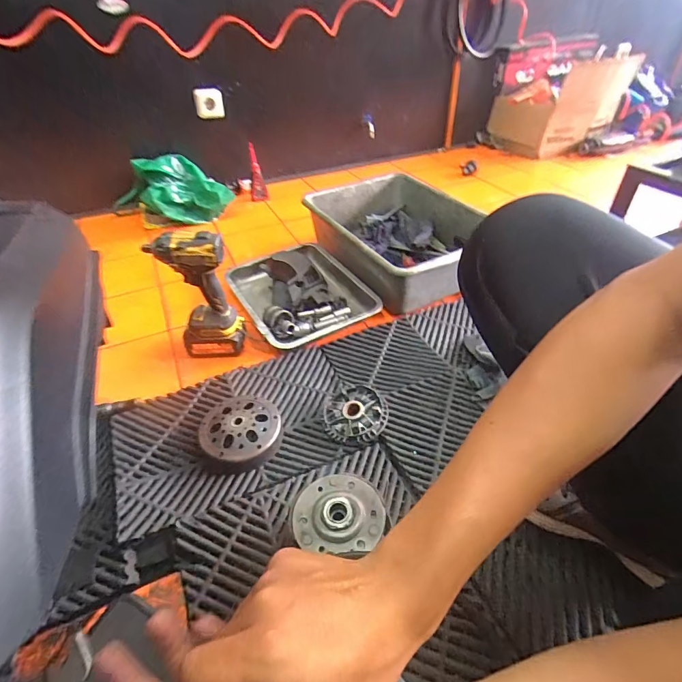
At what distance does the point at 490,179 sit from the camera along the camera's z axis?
1394 mm

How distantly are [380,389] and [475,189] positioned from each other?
1033 millimetres

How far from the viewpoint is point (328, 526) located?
1.520ft

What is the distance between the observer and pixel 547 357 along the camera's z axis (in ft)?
0.813

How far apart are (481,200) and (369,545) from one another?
1.354 metres

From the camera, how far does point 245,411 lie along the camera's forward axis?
2.089 ft

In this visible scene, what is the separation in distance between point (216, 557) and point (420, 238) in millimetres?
737

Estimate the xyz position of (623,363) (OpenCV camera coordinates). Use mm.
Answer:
(165, 13, 228)

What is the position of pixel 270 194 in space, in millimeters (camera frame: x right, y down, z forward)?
(-237, -494, 1316)

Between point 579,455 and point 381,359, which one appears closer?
point 579,455

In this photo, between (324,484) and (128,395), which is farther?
(128,395)

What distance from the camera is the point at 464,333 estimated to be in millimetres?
836

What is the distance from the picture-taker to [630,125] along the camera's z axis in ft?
4.740

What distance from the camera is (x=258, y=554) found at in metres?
0.520

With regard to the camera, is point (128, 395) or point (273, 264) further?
point (273, 264)

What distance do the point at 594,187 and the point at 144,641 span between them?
1854 mm

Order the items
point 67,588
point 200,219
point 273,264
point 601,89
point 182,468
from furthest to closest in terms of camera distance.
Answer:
point 601,89, point 200,219, point 273,264, point 182,468, point 67,588

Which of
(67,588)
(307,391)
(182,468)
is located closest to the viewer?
(67,588)

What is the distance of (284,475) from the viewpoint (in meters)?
0.598

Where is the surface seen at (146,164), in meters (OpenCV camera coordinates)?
(-0.562, -0.511, 1.134)

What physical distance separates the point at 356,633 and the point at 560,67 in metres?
1.845

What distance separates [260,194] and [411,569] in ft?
4.232

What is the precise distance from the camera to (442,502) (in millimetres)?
242
